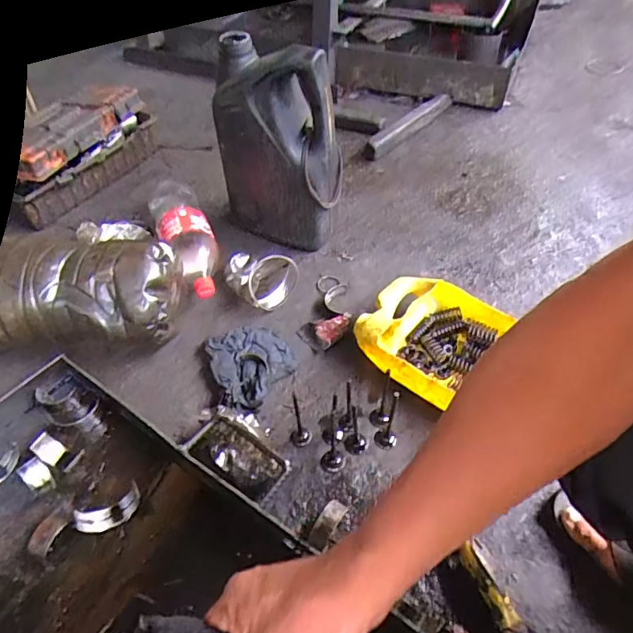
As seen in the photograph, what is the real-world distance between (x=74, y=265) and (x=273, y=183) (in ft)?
1.11

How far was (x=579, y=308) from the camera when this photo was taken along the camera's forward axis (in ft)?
0.84

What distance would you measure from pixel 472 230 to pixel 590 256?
21.4 cm

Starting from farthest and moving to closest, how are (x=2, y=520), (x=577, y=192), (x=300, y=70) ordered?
1. (x=577, y=192)
2. (x=300, y=70)
3. (x=2, y=520)

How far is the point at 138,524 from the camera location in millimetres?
583

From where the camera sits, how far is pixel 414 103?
1198 mm

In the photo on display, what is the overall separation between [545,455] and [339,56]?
1.10 meters

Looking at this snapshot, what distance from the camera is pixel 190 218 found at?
842mm

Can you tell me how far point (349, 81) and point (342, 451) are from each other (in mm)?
927

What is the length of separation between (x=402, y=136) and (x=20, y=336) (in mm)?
902

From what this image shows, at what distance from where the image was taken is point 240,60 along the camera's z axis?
71.3cm

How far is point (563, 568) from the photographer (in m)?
0.55

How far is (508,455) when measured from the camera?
260 millimetres

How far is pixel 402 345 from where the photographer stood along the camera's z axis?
752 mm

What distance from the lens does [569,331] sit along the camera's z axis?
9.97 inches

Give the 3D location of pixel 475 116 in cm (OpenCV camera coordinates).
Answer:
(39.8, -50.0, 121.7)

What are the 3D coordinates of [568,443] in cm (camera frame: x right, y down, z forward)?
(13.5, 6.8, 26.1)

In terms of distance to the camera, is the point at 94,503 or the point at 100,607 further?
the point at 94,503

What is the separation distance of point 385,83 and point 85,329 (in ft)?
2.96

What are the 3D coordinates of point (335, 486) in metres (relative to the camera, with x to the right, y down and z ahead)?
(0.024, 0.216, 0.616)

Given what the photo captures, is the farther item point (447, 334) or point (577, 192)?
point (577, 192)

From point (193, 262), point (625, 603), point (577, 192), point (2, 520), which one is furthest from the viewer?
point (577, 192)
